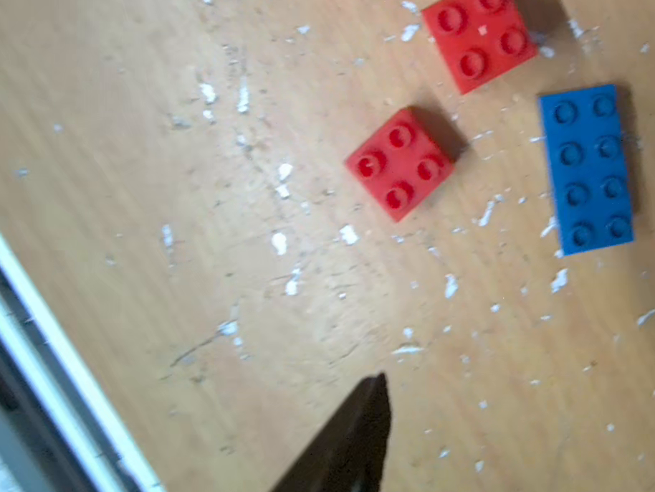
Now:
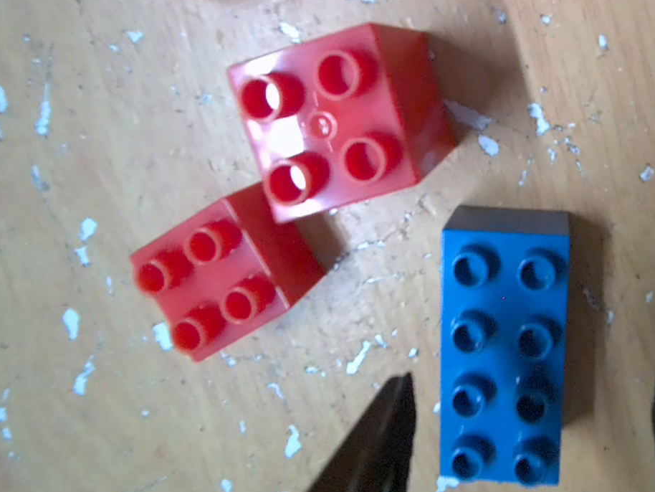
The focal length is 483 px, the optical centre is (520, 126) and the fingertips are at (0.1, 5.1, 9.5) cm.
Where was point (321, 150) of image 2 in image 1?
[485, 43]
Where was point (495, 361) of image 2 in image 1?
[586, 169]
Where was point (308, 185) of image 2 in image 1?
[482, 64]
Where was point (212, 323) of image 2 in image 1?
[408, 189]
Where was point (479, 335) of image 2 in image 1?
[574, 153]
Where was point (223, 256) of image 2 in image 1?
[410, 142]
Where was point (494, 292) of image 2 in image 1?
[578, 127]
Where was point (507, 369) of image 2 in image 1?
[594, 172]
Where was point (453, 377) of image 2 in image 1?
[563, 184]
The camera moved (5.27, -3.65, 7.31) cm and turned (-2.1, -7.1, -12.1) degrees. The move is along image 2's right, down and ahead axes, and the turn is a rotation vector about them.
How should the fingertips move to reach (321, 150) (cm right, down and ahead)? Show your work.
Same point in image 1: (485, 43)
Lens distortion: small
Corrected for the turn = (485, 43) rotated by (2.1, 7.1, 12.1) degrees = (565, 25)
Disparity in x = 565 − 321 = 244 px
Pixels from centre = 565 − 520 = 45 px
Depth = (focal length × move right − pixels from centre × move ahead) / disparity = (483 × 5.27 − 45 × 7.31) / 244 = (2545.41 − 328.95) / 244 = 2216.46 / 244 = 9.1 cm
Right of the camera = (x − centre x) × depth / focal length = (321 − 520) × 9.1 / 483 = -3.7 cm
Down from the camera = (y − centre y) × depth / focal length = (150 − 126) × 9.1 / 483 = 0.5 cm
From the fingertips = (right, down, depth) − fingertips = (-3.7, 0.5, 9.1) − (0.1, 5.1, 9.5) = (-3.8, -4.6, -0.4) cm
Would closing now pinch that exact spot? no
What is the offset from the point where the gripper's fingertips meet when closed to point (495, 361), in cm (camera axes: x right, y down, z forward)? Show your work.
Same point in image 1: (586, 169)
Lens distortion: small
Corrected for the turn = (586, 169) rotated by (2.1, 7.1, 12.1) degrees = (639, 172)
Disparity in y = 172 − 361 = -189 px
Pixels from centre = 172 − 126 = 46 px
Depth = (focal length × move down − pixels from centre × move ahead) / disparity = (483 × (-3.65) − 46 × 7.31) / (-189) = (-1762.95 − 336.26) / (-189) = -2099.21 / (-189) = 11.1 cm
Right of the camera ≈ -0.6 cm
Down from the camera ≈ 5.1 cm
From the fingertips = (right, down, depth) − fingertips = (-0.6, 5.1, 11.1) − (0.1, 5.1, 9.5) = (-0.7, 0.0, 1.6) cm
Would closing now pinch that exact spot? maybe
